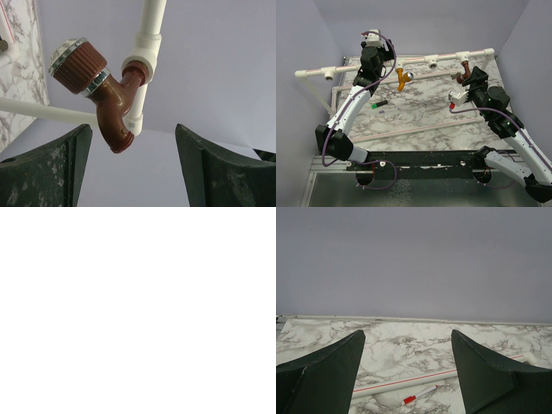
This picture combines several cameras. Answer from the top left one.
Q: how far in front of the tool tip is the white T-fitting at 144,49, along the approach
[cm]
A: Approximately 8.8 centimeters.
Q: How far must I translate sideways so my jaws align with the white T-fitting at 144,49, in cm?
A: Estimate: 1.2 centimeters to the right.
